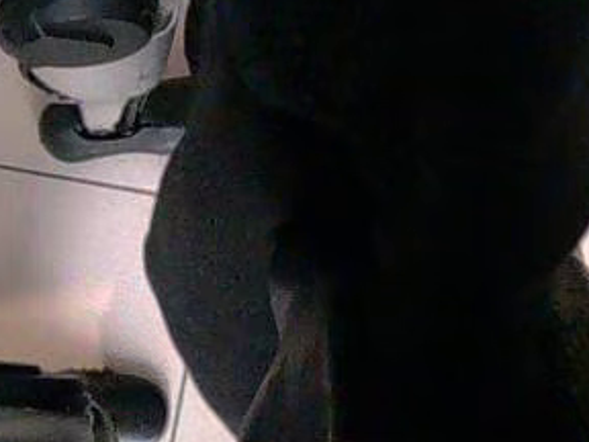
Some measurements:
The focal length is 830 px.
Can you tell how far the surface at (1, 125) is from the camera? Close to 74.9 cm.
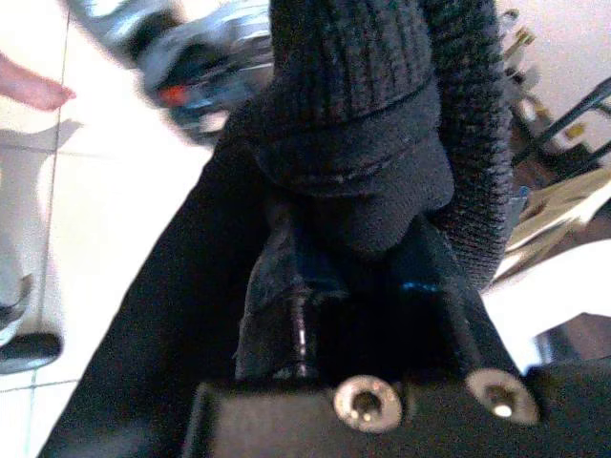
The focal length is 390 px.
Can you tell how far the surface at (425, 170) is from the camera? Close to 6.1 cm.
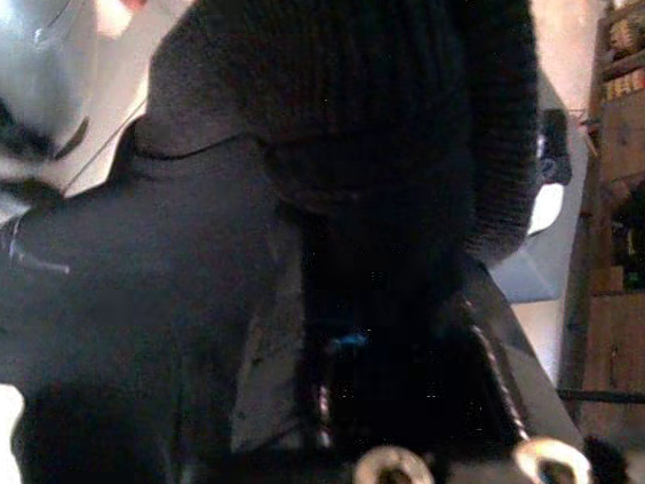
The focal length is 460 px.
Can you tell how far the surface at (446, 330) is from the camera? Close to 6.4 cm.
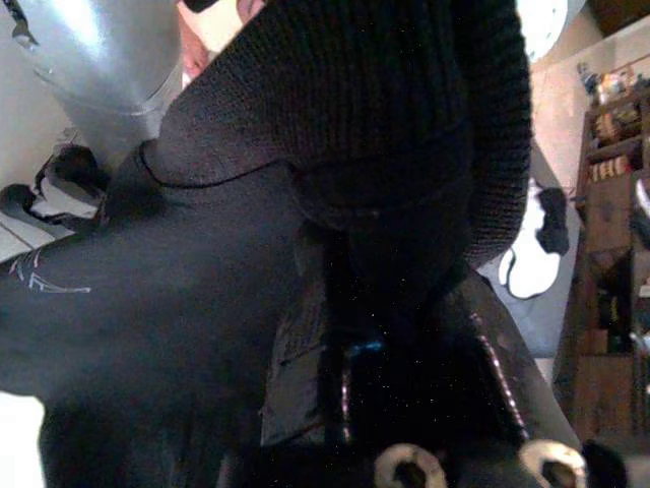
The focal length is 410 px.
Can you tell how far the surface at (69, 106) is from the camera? Close to 27.3 cm.
